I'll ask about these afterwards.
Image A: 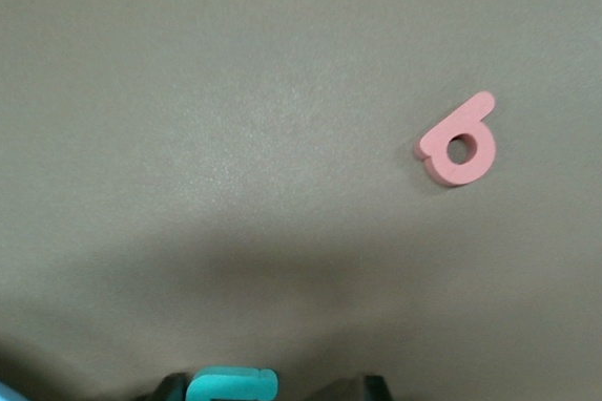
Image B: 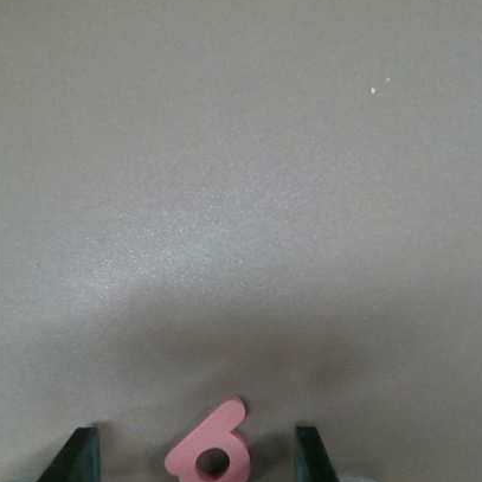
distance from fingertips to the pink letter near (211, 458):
0.9cm.
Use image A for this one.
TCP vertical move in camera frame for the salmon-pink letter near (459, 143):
Up.
